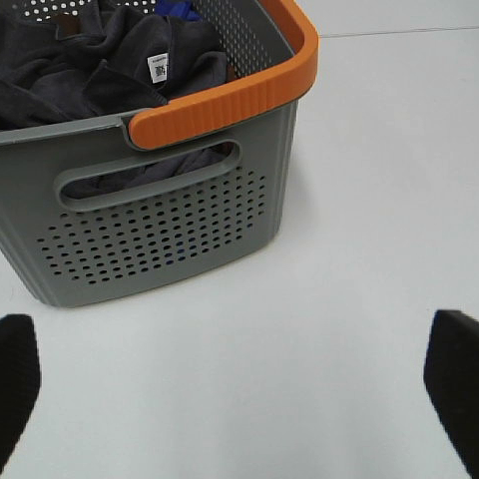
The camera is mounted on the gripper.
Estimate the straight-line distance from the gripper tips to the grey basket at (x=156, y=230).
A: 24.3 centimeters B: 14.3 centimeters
A
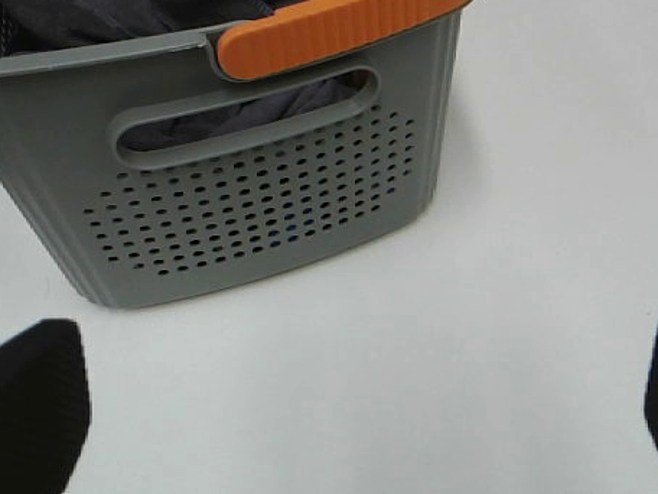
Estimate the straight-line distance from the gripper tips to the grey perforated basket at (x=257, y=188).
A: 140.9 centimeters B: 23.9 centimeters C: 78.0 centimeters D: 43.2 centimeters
B
